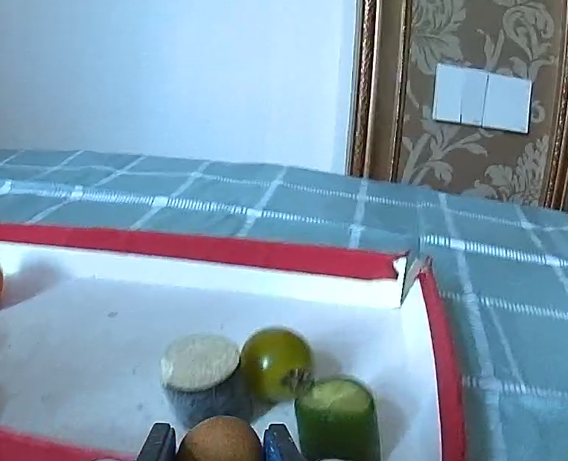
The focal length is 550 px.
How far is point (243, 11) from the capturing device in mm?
842

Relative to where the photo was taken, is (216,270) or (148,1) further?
(148,1)

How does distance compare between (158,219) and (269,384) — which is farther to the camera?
(158,219)

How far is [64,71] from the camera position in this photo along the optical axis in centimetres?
84.3

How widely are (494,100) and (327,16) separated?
0.969 feet

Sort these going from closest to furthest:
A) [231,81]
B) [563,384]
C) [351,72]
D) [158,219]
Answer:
[563,384], [158,219], [351,72], [231,81]

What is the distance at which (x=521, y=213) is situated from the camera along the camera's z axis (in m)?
0.572

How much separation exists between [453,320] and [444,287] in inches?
1.87

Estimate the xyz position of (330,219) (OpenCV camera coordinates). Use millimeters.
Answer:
(40, -10, 489)

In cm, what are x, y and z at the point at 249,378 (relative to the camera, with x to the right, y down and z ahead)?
(-1.4, 6.4, 23.6)

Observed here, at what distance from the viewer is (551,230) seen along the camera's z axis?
52.9cm

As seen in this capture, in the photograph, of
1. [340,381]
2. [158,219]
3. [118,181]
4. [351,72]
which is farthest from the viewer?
[351,72]

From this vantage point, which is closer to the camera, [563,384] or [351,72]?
[563,384]

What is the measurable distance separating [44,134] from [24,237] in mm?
597

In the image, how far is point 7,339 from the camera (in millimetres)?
270

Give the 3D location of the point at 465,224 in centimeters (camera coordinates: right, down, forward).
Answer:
(17.4, -0.9, 51.5)

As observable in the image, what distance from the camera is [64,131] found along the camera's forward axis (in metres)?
0.875

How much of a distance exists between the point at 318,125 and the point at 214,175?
361mm

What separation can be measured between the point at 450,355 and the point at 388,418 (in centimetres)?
4.0

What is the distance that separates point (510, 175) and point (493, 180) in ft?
0.105

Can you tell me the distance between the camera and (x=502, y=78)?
0.823 meters

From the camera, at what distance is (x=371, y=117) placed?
2.688ft

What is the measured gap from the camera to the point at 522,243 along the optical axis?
0.485 meters
